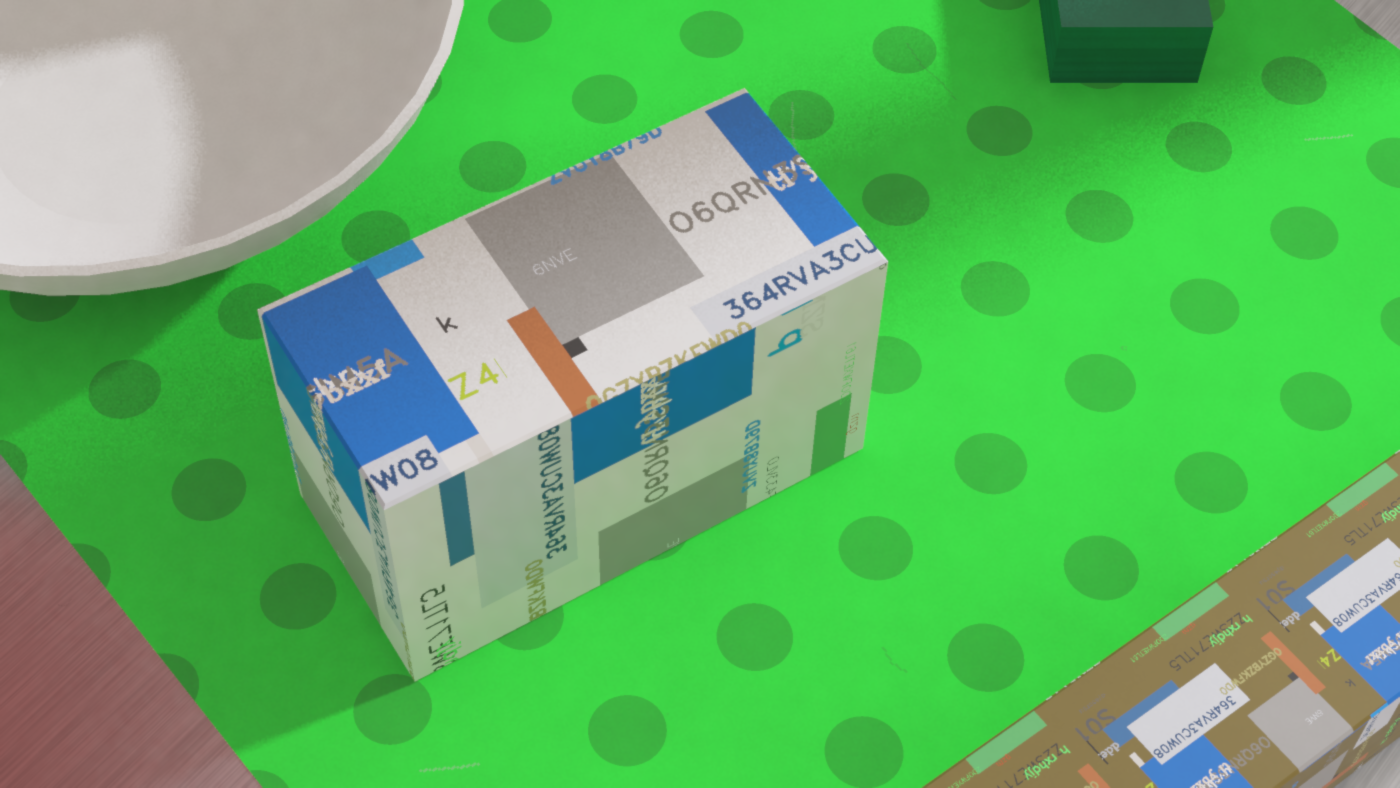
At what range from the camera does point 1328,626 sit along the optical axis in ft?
1.71

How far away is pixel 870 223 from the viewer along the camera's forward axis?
0.63 m

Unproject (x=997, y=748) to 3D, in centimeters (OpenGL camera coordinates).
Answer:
(6.4, -7.6, -50.2)

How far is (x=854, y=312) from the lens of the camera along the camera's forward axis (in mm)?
534

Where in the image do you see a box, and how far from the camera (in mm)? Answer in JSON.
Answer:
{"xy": [577, 376], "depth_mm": 505}

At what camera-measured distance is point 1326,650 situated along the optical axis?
51.6 centimetres

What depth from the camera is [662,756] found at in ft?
1.77

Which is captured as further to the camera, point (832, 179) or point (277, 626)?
point (832, 179)

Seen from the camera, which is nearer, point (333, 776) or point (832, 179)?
point (333, 776)

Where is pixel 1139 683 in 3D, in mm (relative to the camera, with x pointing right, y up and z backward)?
(96, -63, -511)

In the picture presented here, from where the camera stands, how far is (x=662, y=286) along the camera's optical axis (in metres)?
0.52

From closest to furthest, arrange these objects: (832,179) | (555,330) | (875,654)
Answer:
(555,330)
(875,654)
(832,179)

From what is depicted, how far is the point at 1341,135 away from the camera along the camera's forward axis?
2.133ft

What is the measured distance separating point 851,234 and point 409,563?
123 millimetres

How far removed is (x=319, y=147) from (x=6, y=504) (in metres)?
0.13

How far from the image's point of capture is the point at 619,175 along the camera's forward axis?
53.7 centimetres

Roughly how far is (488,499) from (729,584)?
83 millimetres

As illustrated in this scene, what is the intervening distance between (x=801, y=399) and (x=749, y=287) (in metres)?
0.04
